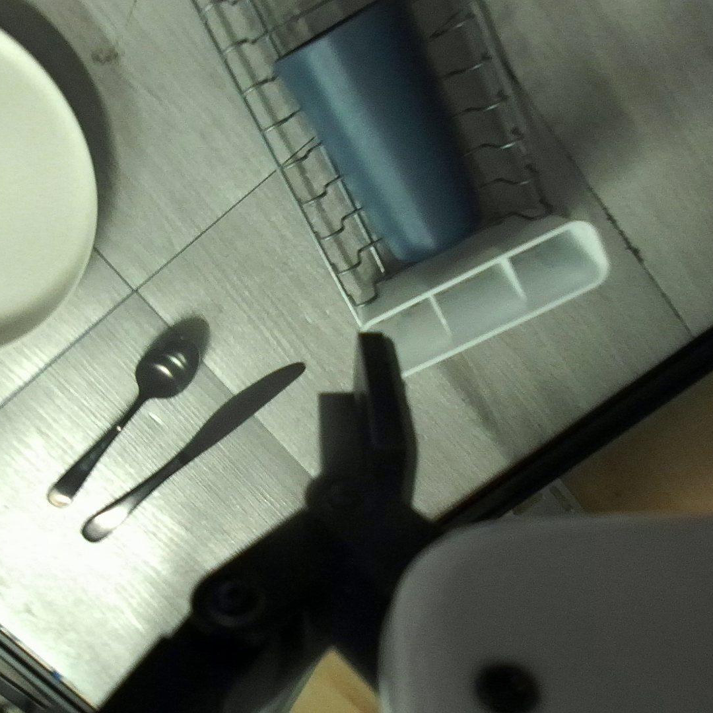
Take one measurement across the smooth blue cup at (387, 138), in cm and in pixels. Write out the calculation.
True span ≈ 7.3 cm
Edges: (337, 169), (443, 106)
Apparent span = √((443 − 337)² + (169 − 106)²) = 123 px
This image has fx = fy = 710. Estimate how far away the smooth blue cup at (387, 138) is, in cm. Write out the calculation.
Distance = focal length × true span / apparent span = 710 × 7.3 / 123 = 42.1 cm
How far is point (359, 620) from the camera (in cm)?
11.1
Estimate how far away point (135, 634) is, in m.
0.645
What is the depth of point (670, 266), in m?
0.538
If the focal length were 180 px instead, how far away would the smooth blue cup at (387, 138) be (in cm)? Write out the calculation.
Distance = focal length × true span / apparent span = 180 × 7.3 / 123 = 10.7 cm
